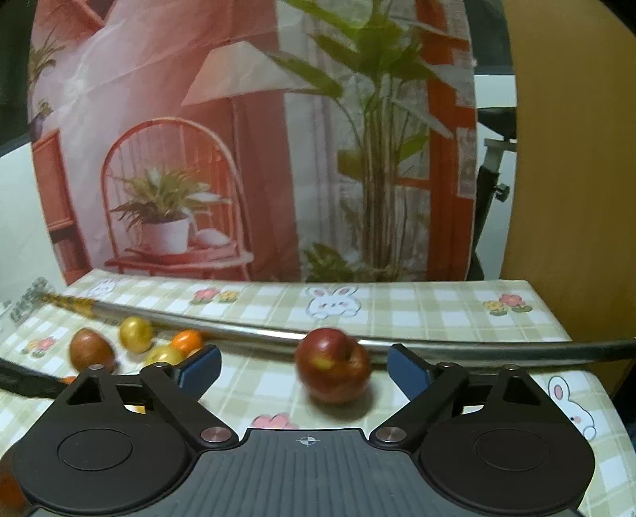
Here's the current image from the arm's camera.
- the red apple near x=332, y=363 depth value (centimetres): 22.5
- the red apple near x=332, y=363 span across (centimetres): 6.8
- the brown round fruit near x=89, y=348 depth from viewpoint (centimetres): 26.4
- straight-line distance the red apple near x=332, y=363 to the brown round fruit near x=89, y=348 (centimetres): 26.6
